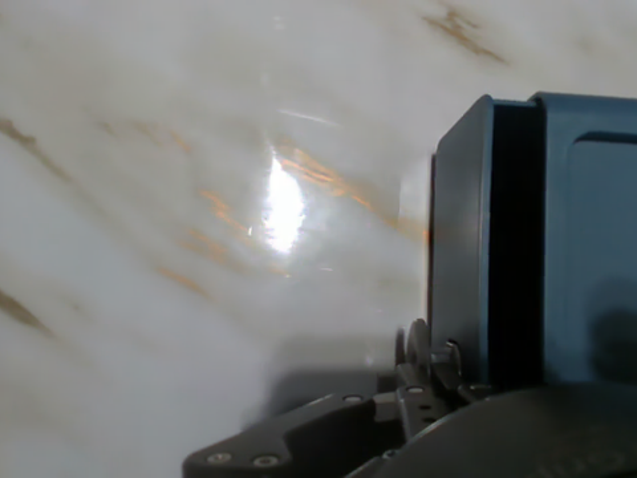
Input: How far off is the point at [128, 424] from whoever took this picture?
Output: 0.263m
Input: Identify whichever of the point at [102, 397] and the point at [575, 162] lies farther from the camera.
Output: the point at [102, 397]
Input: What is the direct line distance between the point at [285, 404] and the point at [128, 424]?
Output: 0.069m
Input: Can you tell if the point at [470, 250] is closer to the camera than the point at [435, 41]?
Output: yes
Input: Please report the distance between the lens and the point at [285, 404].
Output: 0.268m
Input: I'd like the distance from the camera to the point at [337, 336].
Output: 0.271m
